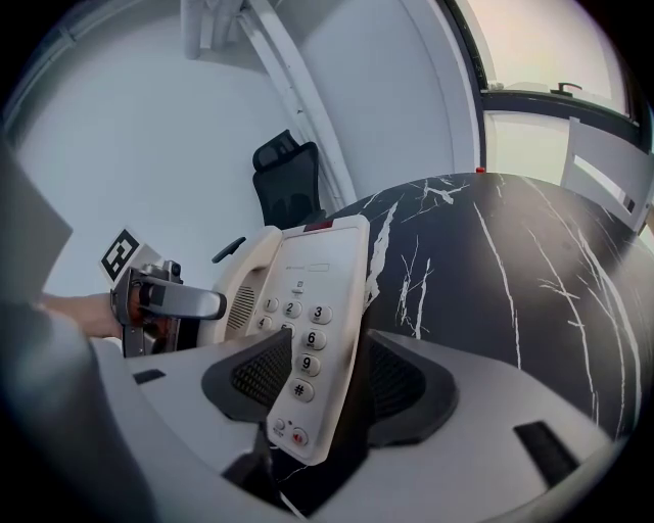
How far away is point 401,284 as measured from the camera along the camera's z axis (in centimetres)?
15.9

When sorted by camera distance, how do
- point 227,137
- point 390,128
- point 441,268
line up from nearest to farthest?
1. point 441,268
2. point 390,128
3. point 227,137

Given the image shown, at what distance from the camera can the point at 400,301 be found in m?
0.15

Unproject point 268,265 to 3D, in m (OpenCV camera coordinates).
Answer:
(-0.057, 0.008, 0.135)

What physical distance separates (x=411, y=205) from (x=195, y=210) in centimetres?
120.0

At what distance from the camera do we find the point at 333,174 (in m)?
0.87

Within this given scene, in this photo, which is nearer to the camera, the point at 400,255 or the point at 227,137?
the point at 400,255

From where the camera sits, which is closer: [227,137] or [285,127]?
[227,137]

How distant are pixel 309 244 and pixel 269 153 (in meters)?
1.06

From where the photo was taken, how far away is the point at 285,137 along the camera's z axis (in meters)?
0.80

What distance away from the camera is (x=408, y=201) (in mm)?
268

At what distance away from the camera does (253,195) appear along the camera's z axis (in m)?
1.01

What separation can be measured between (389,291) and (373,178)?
36.36 inches

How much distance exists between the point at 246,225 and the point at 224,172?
406 mm

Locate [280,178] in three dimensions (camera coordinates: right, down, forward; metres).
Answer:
(-0.318, -0.497, 0.904)

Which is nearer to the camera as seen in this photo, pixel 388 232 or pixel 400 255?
pixel 400 255

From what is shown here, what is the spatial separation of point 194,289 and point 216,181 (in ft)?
3.62

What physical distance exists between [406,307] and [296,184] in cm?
91.8

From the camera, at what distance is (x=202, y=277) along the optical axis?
95.2 centimetres

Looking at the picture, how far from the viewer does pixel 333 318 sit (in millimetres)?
105

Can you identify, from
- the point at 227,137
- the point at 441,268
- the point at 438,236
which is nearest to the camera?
the point at 441,268

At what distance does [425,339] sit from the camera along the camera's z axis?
11.1cm

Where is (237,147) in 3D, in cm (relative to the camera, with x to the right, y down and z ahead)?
(-63.8, -74.7, 84.3)
